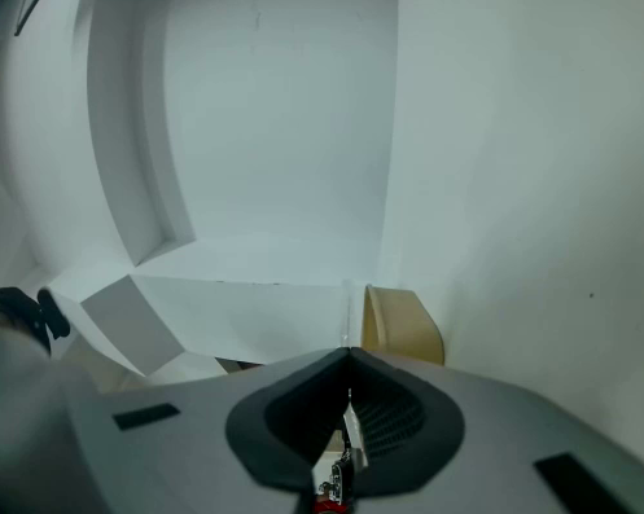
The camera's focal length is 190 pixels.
estimated depth of the surface at (446, 325) (centimetres) ... 12
estimated depth of the surface at (467, 342) (centimetres) ... 9
estimated depth of the surface at (410, 275) (centimetres) ... 20
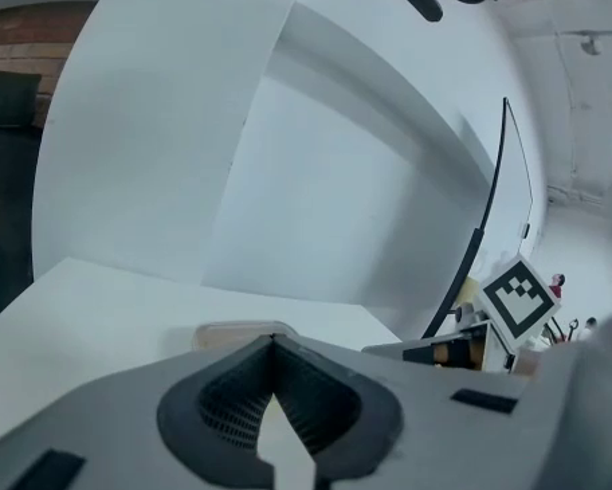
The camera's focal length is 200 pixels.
estimated depth of the surface at (220, 98) (centimetres) ... 30
estimated depth of the surface at (141, 204) (centimetres) ... 29
estimated depth of the surface at (200, 224) (centimetres) ... 36
